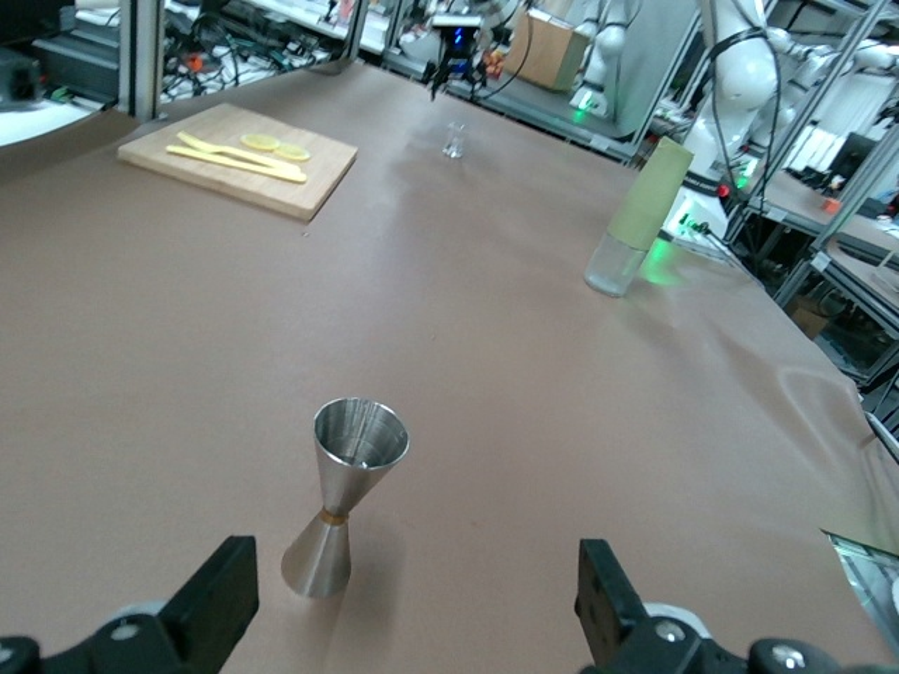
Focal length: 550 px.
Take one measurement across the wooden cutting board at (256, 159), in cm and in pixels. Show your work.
True span ≈ 24.2 cm
Endpoints: (164, 128), (335, 186)
Span in pixels = √((335 − 164)² + (186 − 128)²) = 181 px
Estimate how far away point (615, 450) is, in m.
0.521
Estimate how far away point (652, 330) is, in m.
0.788
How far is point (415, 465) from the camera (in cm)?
41.8
